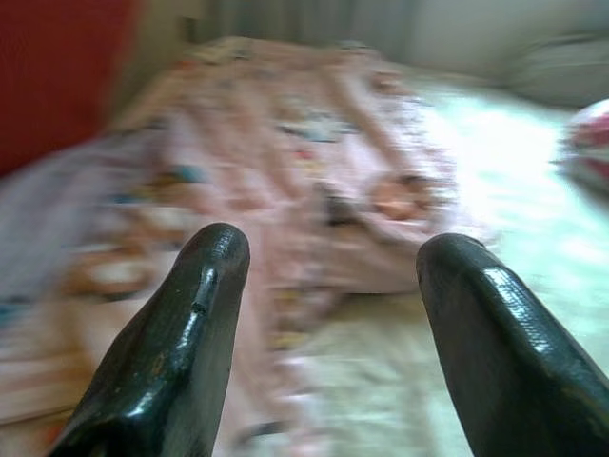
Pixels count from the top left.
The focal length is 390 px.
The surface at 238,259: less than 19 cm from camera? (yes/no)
yes
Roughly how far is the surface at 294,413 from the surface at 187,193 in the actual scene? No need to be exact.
36 cm
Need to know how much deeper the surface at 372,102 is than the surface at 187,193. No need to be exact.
36 cm
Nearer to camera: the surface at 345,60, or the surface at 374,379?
the surface at 374,379
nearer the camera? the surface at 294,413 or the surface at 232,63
the surface at 294,413
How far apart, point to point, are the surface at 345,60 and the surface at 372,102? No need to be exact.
22 cm
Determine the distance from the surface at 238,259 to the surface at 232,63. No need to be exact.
109 cm
